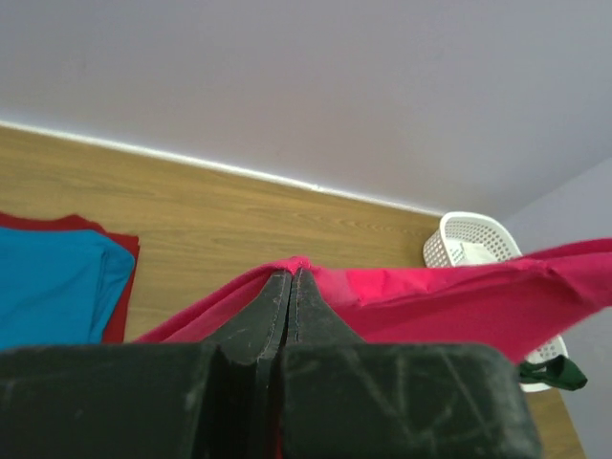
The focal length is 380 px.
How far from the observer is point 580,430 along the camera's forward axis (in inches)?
30.01

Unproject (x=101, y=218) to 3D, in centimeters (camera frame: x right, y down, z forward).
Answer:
(-29.0, -2.3, 52.2)

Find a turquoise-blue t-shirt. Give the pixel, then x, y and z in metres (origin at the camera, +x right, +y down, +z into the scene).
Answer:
(48, 288), at (-0.294, 0.060, 0.418)

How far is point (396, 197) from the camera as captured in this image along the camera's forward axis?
0.830m

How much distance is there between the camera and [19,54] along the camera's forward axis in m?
0.448

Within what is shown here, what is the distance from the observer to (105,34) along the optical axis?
0.438 m

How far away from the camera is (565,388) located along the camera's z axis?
655mm

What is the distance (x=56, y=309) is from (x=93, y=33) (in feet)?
1.055

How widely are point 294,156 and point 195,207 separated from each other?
19.7 cm

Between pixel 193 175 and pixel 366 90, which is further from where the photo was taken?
pixel 193 175

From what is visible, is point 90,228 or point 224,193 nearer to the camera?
point 90,228

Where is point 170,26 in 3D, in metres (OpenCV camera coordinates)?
(-0.163, -0.246, 0.437)

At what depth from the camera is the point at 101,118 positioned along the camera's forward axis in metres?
0.549

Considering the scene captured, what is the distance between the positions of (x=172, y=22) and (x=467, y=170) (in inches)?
23.81

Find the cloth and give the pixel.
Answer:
(459, 301)

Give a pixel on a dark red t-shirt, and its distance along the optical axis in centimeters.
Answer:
[120,306], 46.4 centimeters

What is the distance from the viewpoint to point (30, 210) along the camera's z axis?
483mm

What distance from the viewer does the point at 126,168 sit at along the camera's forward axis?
1.894 feet

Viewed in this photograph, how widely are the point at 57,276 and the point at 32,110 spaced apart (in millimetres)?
263

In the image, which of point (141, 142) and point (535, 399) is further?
point (535, 399)
